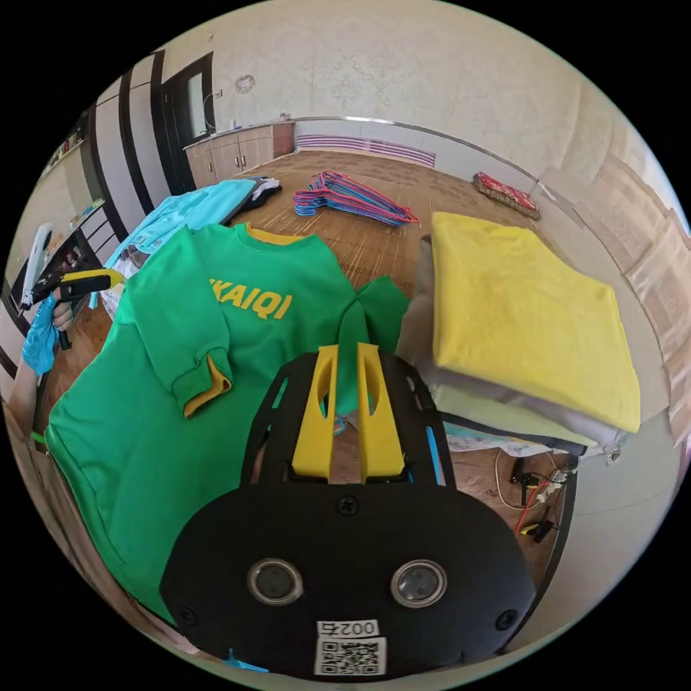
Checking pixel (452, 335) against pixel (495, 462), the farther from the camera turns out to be pixel (495, 462).
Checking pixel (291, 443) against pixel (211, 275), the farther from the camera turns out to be pixel (211, 275).
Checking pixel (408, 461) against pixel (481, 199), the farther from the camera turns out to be pixel (481, 199).
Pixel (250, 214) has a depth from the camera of 21.4 inches.
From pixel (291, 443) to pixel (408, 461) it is 1.6 inches.
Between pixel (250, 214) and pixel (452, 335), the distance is 29.1 inches.
